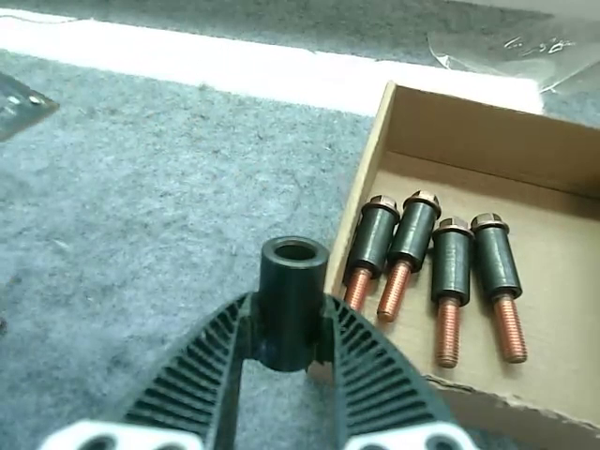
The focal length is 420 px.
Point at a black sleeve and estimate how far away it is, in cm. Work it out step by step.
Location: (292, 295)
Endpoints: (282, 371), (296, 236)
Size in the image = sqrt((296 - 282)^2 + (371 - 236)^2) = 136 px
Physical size ≈ 3.9 cm
Depth = focal length * physical size / size in the image = 420 * 3.9 / 136 = 12.0 cm
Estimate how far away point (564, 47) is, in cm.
32.8
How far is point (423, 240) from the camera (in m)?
0.213
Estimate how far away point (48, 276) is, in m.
0.209
